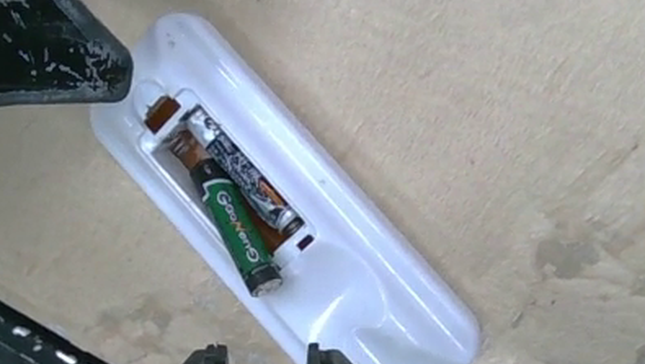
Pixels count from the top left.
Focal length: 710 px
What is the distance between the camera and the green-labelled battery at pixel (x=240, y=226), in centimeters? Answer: 19.6 centimeters
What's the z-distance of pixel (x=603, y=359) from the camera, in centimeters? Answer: 20.0 centimeters
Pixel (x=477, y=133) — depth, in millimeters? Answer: 201 millimeters
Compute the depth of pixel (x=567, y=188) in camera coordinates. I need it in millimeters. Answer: 197 millimeters
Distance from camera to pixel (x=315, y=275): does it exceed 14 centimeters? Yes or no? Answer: yes
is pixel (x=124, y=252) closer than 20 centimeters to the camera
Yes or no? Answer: no
